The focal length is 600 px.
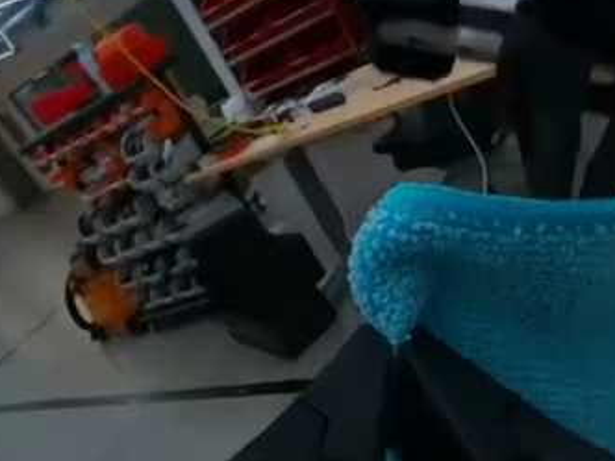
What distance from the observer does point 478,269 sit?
101mm

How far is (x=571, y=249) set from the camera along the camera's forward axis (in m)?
0.102

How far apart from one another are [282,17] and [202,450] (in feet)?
9.557

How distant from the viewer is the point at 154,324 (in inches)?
135.83

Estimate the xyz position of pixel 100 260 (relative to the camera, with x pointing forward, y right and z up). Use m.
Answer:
(3.305, -1.108, -0.162)

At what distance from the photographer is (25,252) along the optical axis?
200.16 inches

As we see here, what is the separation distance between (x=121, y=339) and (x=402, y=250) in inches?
145.88

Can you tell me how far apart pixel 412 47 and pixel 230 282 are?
224.5 centimetres

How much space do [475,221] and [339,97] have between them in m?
2.251

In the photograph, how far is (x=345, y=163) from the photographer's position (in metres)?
3.480

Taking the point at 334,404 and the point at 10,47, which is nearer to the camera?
the point at 334,404

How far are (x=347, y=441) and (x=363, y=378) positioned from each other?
1.8cm

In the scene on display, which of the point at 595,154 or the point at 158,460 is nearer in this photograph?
the point at 595,154

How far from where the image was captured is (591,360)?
0.107 m

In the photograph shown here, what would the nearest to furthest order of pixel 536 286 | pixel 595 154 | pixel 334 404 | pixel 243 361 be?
1. pixel 334 404
2. pixel 536 286
3. pixel 595 154
4. pixel 243 361

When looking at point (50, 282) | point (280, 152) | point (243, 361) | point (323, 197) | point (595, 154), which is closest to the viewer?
point (595, 154)

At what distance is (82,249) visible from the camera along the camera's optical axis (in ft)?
11.315

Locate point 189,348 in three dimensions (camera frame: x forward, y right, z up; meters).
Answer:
(2.997, -0.579, -0.589)

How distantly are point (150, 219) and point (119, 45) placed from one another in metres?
0.813

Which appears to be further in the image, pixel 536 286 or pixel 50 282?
pixel 50 282

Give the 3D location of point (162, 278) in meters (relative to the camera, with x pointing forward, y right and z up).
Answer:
(3.216, -0.763, -0.256)

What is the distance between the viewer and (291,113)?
2.448 metres

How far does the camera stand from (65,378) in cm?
348.2
